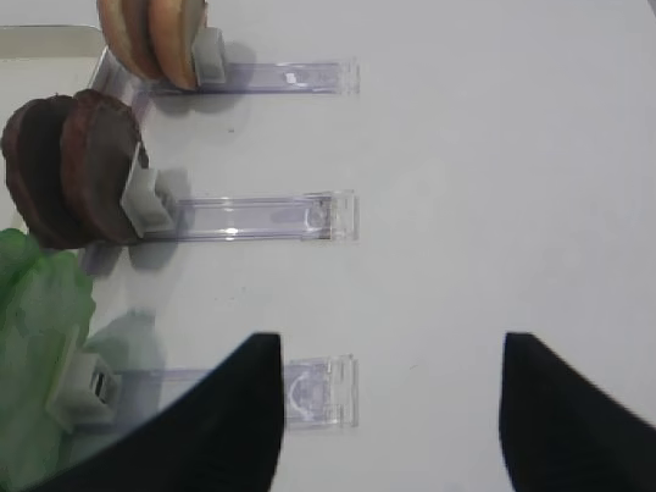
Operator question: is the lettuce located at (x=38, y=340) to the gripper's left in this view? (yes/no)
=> Yes
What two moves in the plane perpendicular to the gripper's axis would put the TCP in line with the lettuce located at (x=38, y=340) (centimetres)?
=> Left: 14.3 centimetres / down: 5.6 centimetres
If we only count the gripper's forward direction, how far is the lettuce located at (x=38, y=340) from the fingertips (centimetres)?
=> 10.9 centimetres
